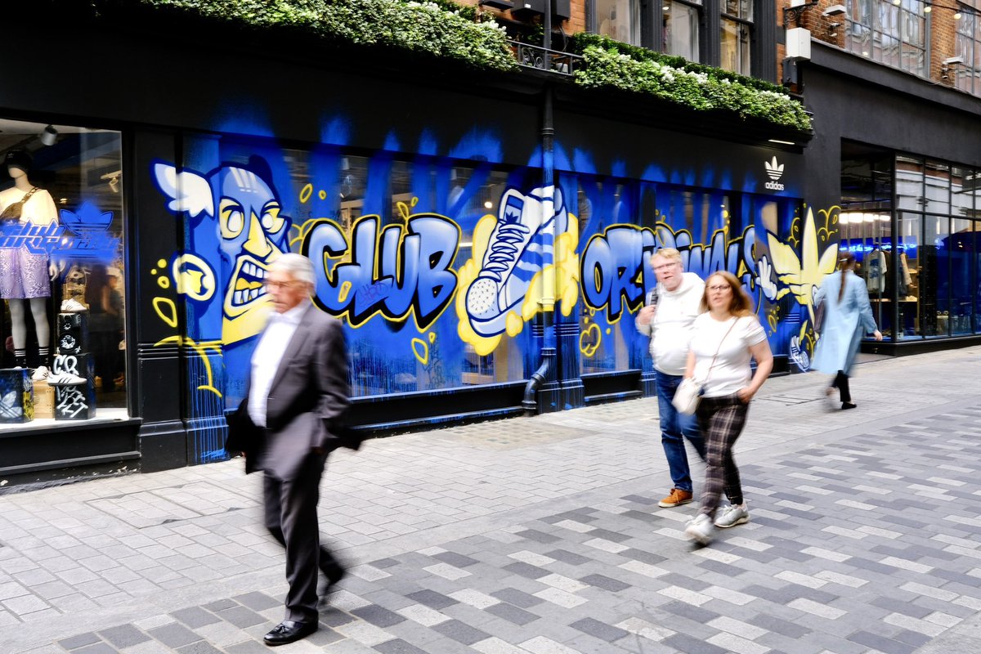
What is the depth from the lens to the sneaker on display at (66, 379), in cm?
746.9
